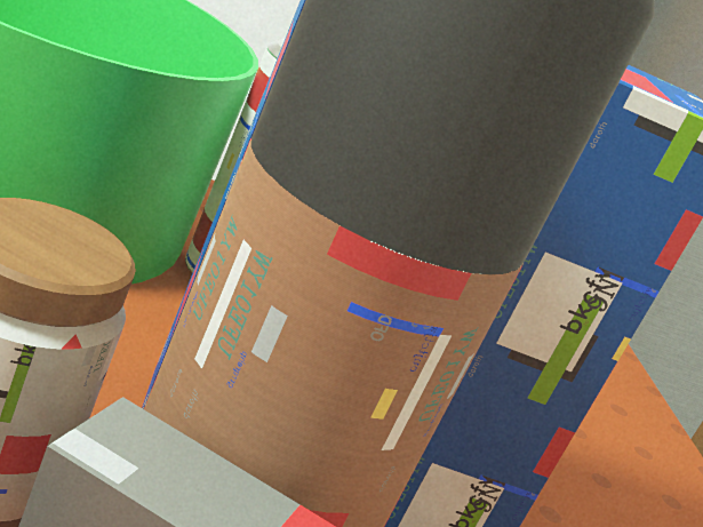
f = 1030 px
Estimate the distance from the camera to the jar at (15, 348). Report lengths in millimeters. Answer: 308 mm
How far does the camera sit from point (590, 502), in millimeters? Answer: 518 mm
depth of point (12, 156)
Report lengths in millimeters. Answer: 456 mm
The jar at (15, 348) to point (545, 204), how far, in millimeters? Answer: 160 mm
